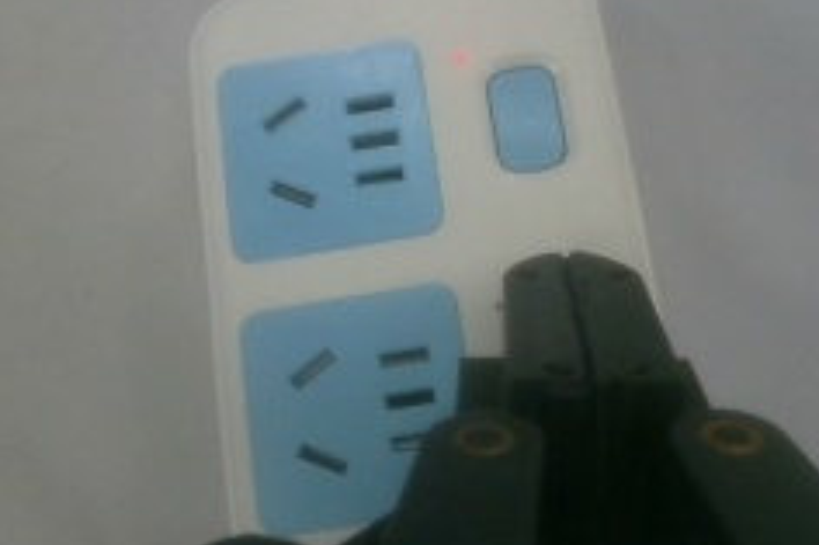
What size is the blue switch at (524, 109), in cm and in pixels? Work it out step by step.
Actual size ≈ 1.8 cm
Endpoints: (517, 67), (536, 170)
Size in the image = √((536 - 517)² + (170 - 67)²) = 105 px
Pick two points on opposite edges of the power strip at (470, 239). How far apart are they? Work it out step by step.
Actual size ≈ 6.9 cm
Endpoints: (213, 281), (641, 212)
Size in the image = √((641 - 213)² + (281 - 212)²) = 434 px
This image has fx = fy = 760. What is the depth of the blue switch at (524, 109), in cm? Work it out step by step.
Depth = focal length × actual size / size in the image = 760 × 1.8 / 105 = 13.0 cm
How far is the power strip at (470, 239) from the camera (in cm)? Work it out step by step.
Depth = focal length × actual size / size in the image = 760 × 6.9 / 434 = 12.1 cm
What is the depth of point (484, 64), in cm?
12.7
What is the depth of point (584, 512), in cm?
8.0
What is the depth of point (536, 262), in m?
0.118
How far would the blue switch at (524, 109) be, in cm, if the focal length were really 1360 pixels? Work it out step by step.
Depth = focal length × actual size / size in the image = 1360 × 1.8 / 105 = 23.3 cm
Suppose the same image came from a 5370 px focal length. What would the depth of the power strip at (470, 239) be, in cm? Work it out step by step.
Depth = focal length × actual size / size in the image = 5370 × 6.9 / 434 = 85.4 cm
